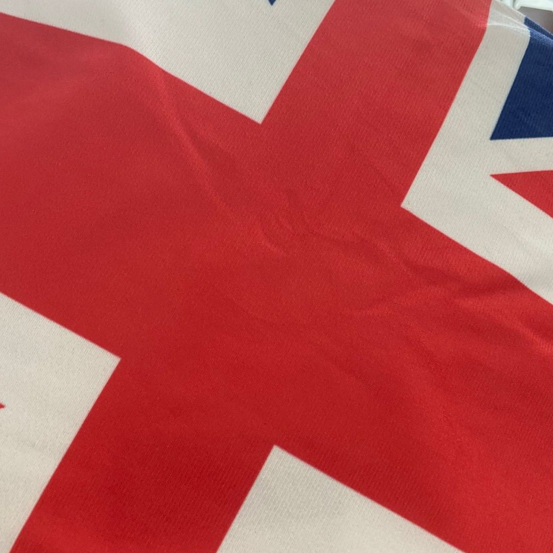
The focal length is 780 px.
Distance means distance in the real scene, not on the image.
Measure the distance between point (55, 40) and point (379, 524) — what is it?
1.65ft

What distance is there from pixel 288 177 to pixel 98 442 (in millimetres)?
265

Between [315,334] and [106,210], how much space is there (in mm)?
196

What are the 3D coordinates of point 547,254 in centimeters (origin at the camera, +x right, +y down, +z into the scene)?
(23, -2, 66)

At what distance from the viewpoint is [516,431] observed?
0.61 meters

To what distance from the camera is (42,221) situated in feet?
2.05

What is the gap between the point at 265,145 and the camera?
26.3 inches

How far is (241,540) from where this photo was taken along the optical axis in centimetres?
56

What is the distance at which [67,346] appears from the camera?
0.59 metres

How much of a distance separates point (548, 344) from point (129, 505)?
356 millimetres

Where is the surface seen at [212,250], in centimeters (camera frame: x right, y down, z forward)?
(-5, -2, 62)

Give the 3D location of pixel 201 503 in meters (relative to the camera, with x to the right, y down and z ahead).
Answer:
(-0.05, 0.17, 0.56)

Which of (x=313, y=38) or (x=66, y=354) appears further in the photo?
(x=313, y=38)

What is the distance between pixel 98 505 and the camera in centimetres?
56

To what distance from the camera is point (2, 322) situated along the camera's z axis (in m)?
0.60

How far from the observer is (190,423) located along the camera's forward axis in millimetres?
572

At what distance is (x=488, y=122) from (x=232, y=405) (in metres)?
0.34

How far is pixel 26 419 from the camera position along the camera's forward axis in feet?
1.87

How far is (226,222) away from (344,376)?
0.16 metres

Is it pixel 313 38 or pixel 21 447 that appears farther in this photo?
pixel 313 38
